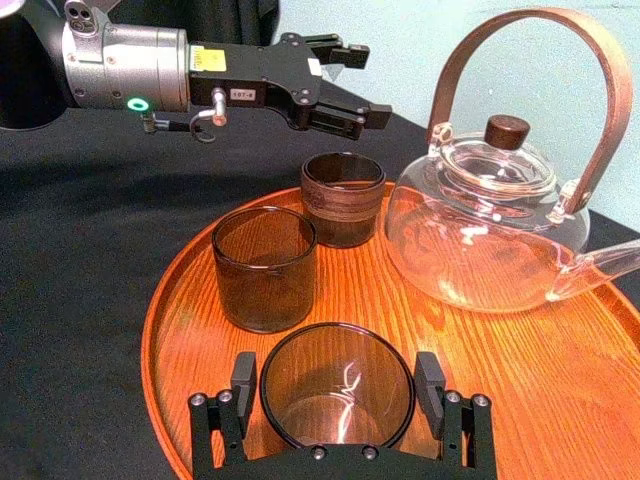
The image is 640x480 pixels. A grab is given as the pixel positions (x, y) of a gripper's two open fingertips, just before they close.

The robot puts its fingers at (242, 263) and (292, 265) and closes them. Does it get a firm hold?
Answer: No

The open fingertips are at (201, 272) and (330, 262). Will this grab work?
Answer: Yes

